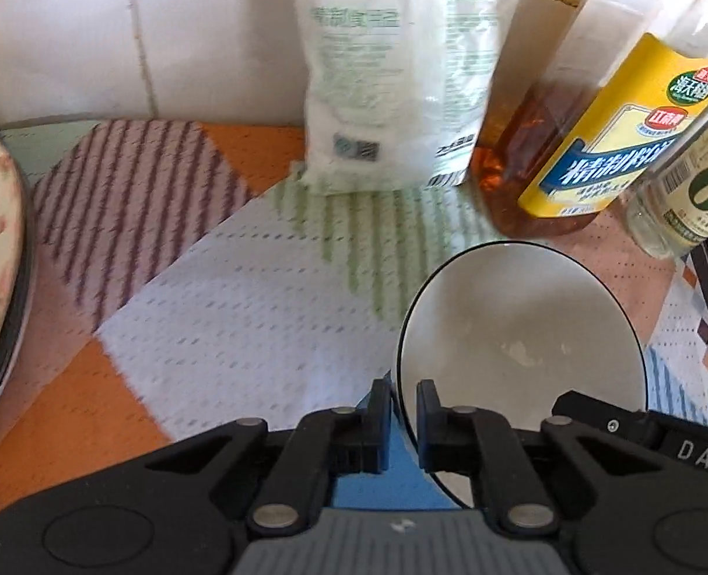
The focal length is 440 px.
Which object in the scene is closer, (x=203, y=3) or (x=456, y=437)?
(x=456, y=437)

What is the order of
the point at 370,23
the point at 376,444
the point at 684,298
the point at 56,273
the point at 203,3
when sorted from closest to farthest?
the point at 376,444 < the point at 370,23 < the point at 203,3 < the point at 56,273 < the point at 684,298

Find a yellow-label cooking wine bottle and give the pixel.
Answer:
[617, 121]

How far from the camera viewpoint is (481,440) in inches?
3.34

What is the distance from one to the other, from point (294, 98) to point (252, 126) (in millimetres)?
34

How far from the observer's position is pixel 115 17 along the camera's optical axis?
179 millimetres

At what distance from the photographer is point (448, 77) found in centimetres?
18.2

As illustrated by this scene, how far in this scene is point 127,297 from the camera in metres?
0.21

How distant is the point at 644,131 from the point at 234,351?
0.23 metres

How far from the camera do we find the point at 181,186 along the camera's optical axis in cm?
23.9

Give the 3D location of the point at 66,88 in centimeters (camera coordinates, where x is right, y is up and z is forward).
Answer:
(-19.4, 12.9, 22.0)

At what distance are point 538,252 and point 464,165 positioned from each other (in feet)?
0.28

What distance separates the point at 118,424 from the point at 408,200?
206 mm

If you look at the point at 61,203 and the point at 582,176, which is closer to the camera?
the point at 582,176

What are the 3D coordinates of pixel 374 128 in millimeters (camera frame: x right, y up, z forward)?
(8, 74, 194)

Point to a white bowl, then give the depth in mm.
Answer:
(518,349), 181 mm

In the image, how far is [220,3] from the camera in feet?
0.60

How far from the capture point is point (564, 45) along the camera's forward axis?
0.17m

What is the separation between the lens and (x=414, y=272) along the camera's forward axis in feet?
0.79
